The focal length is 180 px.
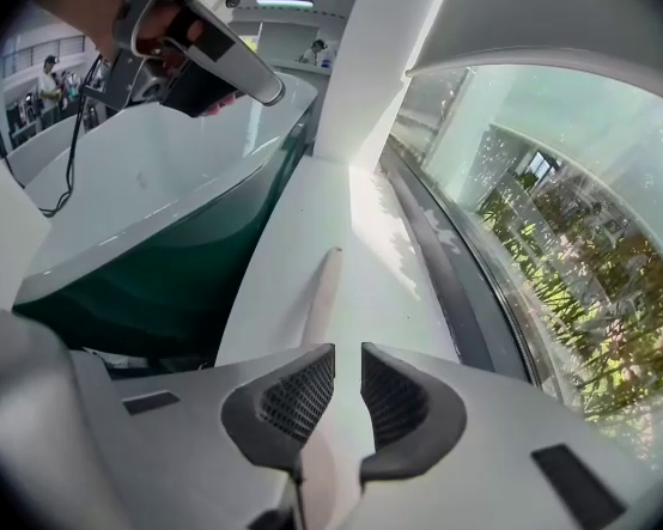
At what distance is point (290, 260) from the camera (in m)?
0.25

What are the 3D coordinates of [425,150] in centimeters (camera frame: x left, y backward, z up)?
(-40.1, -63.5, 49.4)

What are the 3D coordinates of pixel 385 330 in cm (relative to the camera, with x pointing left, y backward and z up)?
(-6.5, -20.7, -8.0)

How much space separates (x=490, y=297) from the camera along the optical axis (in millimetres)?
211

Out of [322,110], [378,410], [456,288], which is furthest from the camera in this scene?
[322,110]

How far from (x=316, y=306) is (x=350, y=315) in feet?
0.14

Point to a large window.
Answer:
(555, 269)

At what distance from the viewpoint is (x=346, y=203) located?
1.219 feet

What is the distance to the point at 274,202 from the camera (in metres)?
0.34

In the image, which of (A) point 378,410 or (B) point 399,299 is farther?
(B) point 399,299

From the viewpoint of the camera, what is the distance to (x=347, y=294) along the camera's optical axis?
9.10 inches

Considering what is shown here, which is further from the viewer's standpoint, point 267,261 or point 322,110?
point 322,110

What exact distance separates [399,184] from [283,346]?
47.2 centimetres

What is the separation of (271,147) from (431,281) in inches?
13.07

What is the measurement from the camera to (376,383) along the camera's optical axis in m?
0.09

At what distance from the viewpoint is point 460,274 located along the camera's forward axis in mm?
231

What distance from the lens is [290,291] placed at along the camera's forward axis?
217mm

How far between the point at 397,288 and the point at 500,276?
19.4 centimetres

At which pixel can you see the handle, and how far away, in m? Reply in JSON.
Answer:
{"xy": [317, 304], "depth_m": 0.209}
